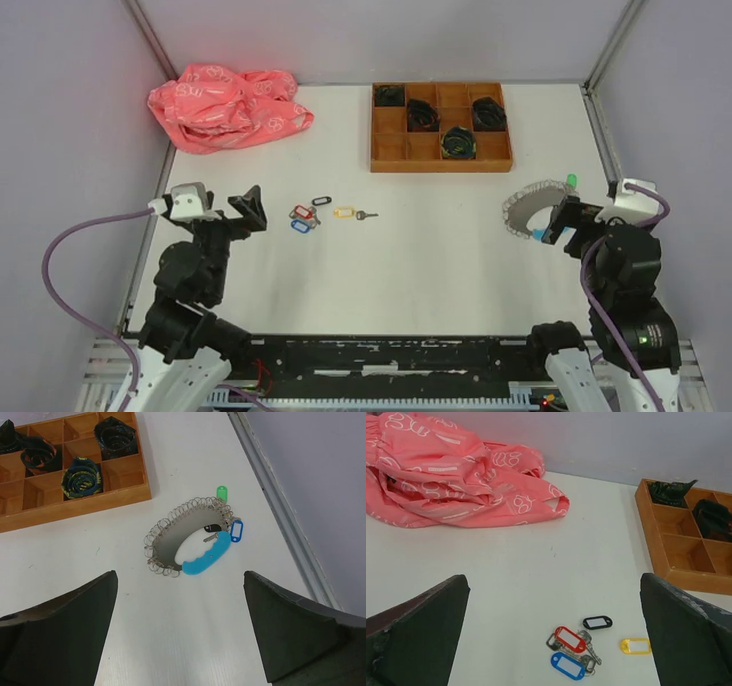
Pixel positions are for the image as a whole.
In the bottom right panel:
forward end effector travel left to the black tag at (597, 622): 11.0 cm
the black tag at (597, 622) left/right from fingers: 6.3 cm right
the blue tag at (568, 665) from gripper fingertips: 28.6 cm
